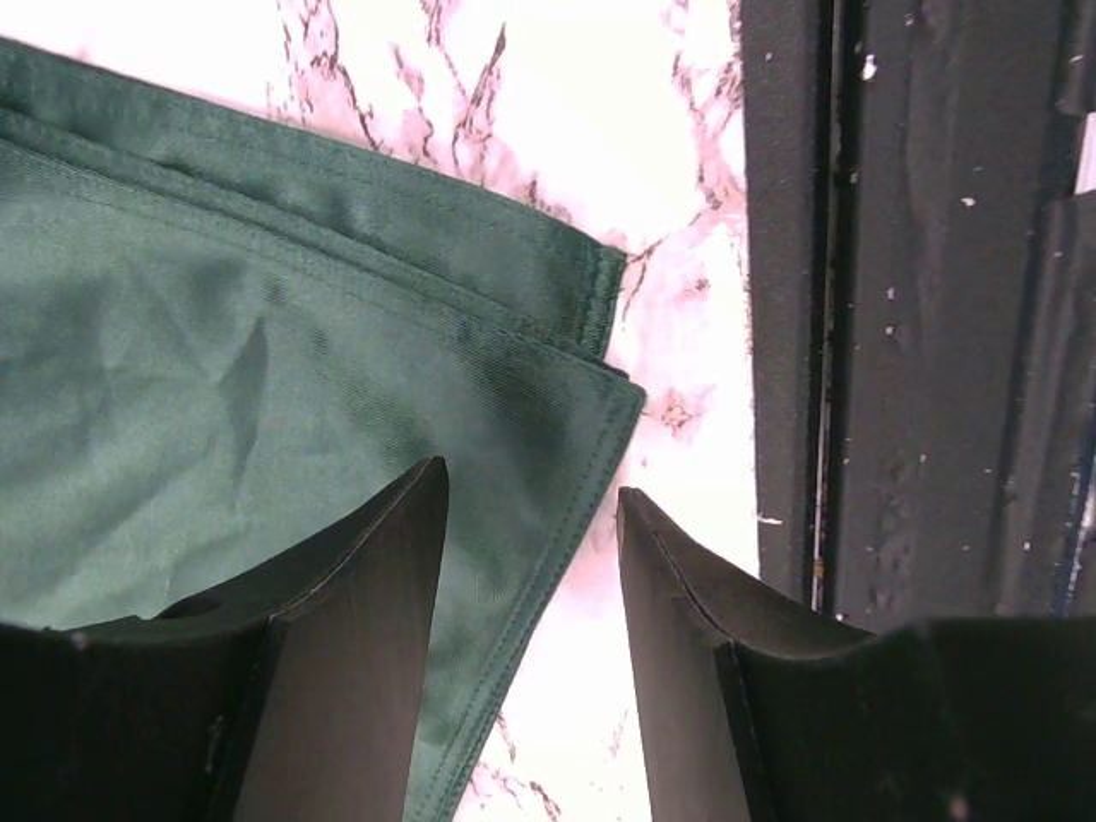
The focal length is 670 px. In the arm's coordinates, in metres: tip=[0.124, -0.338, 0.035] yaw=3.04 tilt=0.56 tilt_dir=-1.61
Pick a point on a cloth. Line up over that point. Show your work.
Cloth: pixel (261, 315)
Going straight down, the gripper lands at: (529, 472)
Gap right in the image ≈ -0.062 m
Gap up in the image ≈ 0.040 m
Image right, in the arm's axes = (cos(yaw), sin(yaw)) = (cos(3.04), sin(3.04)) = (-0.995, 0.101)
Image up, in the arm's axes = (-sin(yaw), cos(yaw)) = (-0.101, -0.995)
Move = gap right × image right + gap up × image up = -0.062 × (-0.995, 0.101) + 0.040 × (-0.101, -0.995) = (0.058, -0.046) m
Goal = tip + move = (0.124, -0.338) + (0.058, -0.046) = (0.182, -0.384) m
Distance to move = √(0.058² + (-0.046)²) = 0.074 m
Lined up before moving (within 0.02 m)? 0.074 ≥ 0.02, so no
